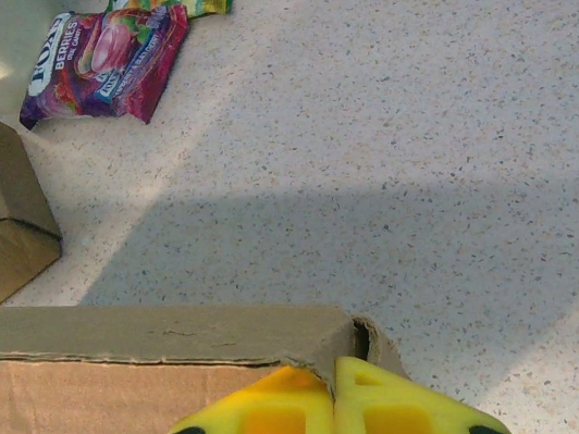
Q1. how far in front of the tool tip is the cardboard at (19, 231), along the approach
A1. 22.2 centimeters.

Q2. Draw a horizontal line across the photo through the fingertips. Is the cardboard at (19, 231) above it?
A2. Yes.

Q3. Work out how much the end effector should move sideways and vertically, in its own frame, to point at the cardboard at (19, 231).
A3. Left by 24.4 centimeters, down by 7.8 centimeters.

